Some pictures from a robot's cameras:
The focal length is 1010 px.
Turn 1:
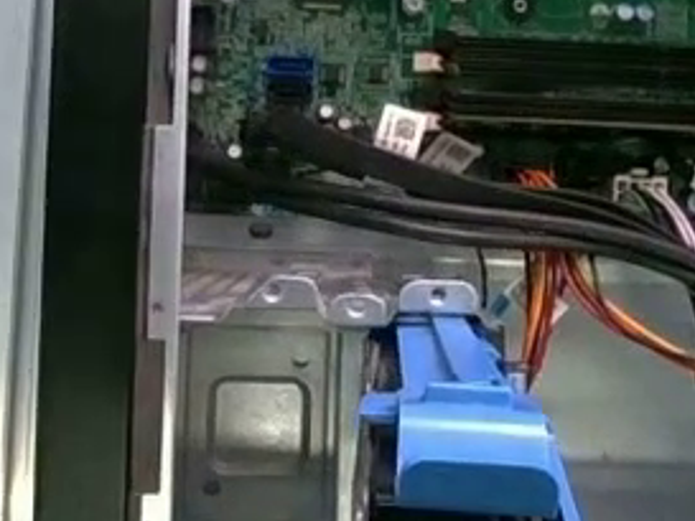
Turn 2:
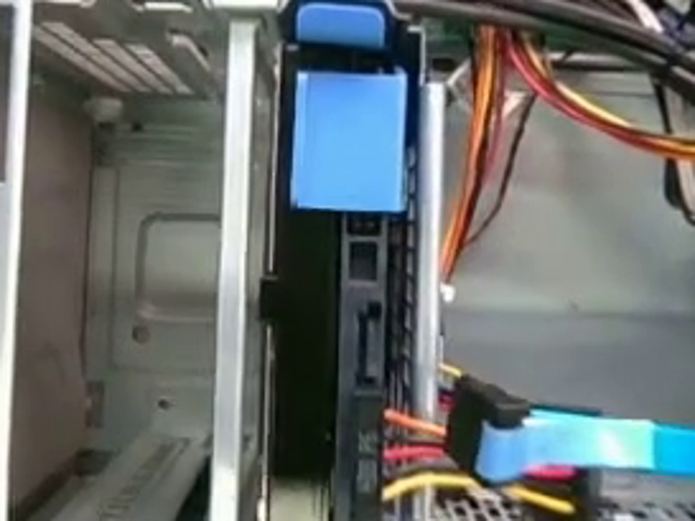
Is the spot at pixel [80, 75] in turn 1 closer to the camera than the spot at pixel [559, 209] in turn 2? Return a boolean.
True

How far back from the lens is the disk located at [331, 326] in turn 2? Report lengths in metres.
0.195 metres

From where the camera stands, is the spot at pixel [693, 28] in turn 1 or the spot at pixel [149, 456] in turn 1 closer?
The spot at pixel [149, 456] in turn 1

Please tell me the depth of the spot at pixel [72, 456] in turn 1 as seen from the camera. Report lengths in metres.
0.205 metres

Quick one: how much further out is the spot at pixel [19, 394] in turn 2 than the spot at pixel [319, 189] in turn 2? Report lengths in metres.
0.070 metres

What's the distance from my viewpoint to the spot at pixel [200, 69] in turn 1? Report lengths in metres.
0.347 metres

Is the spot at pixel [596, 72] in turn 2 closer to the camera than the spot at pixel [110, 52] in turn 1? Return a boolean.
False

